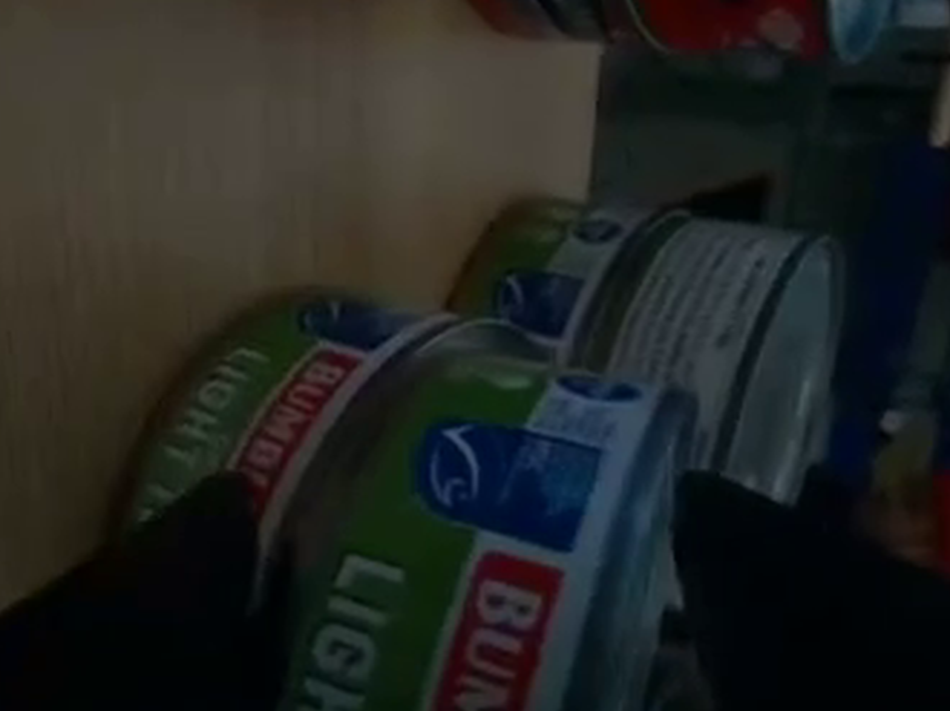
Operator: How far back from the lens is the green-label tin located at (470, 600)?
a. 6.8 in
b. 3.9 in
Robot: b
